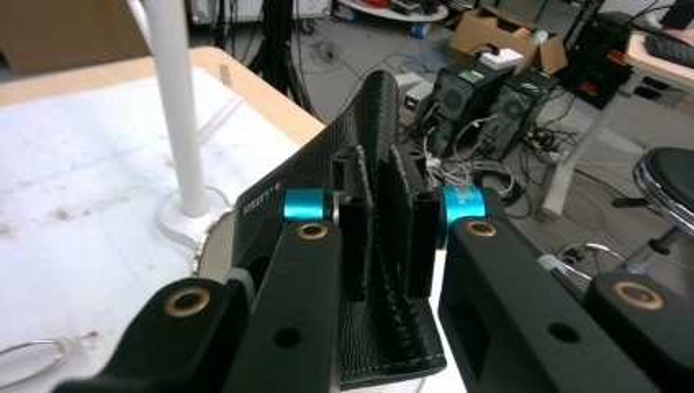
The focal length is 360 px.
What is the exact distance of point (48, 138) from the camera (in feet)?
1.159

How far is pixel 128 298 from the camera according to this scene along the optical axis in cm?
25.4

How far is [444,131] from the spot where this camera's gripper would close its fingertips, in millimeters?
1449

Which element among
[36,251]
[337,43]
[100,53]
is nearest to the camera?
[36,251]

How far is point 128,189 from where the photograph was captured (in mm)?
325

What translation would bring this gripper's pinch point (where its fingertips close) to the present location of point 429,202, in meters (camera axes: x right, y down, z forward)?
(0.012, -0.005, -0.024)

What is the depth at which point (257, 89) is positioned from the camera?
1.702 feet

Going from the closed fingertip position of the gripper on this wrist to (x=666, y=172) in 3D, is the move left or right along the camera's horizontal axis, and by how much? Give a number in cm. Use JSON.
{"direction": "right", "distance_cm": 69.6}

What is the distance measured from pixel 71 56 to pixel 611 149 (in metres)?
2.620

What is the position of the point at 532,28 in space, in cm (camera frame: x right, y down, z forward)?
(116.0, -104.3, 220.1)

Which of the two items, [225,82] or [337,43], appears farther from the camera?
[337,43]

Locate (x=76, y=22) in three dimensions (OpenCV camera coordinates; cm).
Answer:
(-109.8, -70.6, 143.4)

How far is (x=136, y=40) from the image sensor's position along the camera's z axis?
63.49 inches

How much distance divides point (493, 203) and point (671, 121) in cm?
238.0

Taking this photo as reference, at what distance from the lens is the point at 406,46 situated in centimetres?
245.9

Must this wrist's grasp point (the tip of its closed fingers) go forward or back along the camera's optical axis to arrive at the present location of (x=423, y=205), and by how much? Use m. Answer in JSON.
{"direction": "back", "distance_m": 0.023}

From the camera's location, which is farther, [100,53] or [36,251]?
[100,53]

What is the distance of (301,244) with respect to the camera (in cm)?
7.2

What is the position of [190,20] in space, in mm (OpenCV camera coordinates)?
(-767, -865, 1740)

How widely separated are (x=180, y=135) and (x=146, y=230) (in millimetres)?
103

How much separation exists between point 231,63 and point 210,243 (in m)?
0.445

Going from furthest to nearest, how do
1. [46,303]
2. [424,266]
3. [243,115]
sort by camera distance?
[243,115] → [46,303] → [424,266]

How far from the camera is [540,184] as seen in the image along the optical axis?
1539 millimetres

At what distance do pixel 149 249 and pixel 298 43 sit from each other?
6.860 ft

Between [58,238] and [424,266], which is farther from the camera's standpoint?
[58,238]

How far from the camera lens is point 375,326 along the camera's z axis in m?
0.104

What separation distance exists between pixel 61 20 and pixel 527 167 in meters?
2.046
